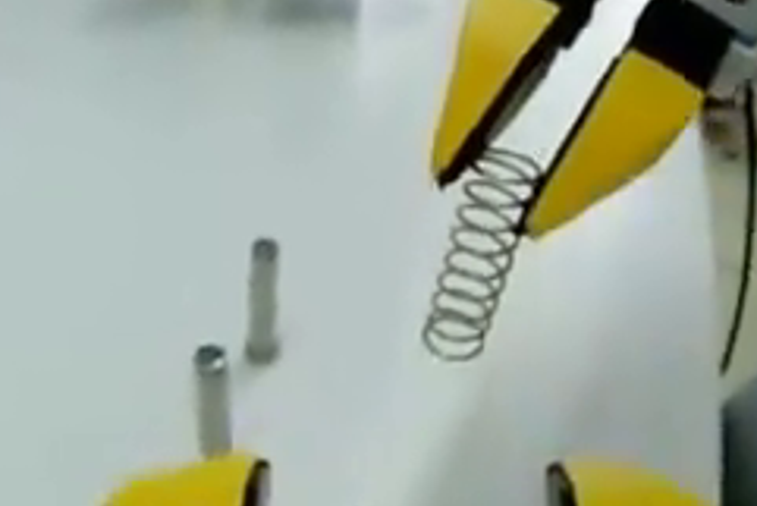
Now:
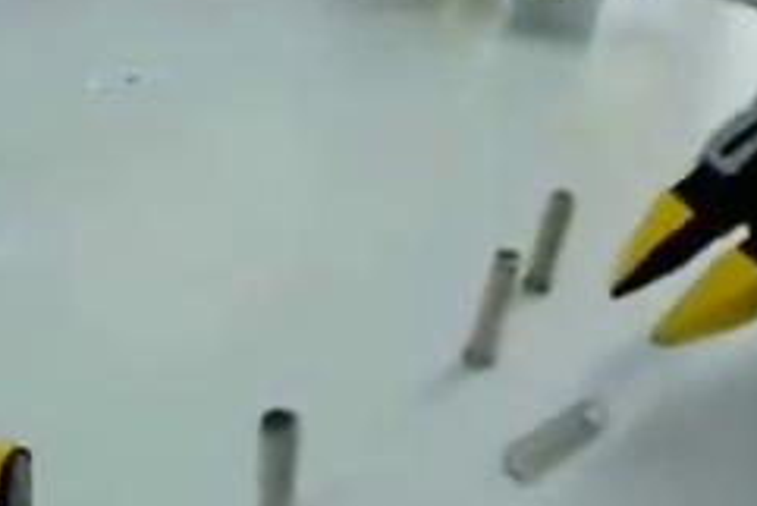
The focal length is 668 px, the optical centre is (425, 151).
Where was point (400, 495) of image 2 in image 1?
out of view
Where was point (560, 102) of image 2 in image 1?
[316, 98]
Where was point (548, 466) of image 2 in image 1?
out of view
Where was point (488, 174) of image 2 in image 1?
[228, 205]
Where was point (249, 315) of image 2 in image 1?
out of view
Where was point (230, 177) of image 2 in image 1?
out of view
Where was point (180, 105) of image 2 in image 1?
out of view
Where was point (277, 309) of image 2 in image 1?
out of view
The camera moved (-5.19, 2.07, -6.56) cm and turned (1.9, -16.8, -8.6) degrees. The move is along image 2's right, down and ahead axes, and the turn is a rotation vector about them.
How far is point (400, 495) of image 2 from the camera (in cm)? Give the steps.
Match in image 1: out of view, so can't triangulate
Estimated depth ≈ 22.1 cm
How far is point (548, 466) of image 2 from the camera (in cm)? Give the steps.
Match in image 1: out of view, so can't triangulate
Estimated depth ≈ 24.2 cm
